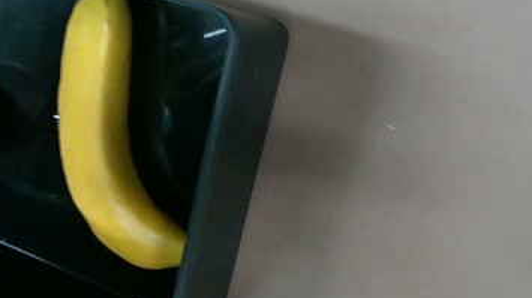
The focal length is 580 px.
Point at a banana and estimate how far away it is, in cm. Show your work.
Position in the image: (108, 193)
Endpoints: (75, 4), (139, 266)
Apparent size = √((139 − 75)² + (266 − 4)²) = 270 px
Real size ≈ 16.7 cm
Depth = focal length × real size / apparent size = 580 × 16.7 / 270 = 35.9 cm
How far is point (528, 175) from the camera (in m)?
0.326
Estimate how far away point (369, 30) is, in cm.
33.6
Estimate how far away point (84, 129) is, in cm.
35.3
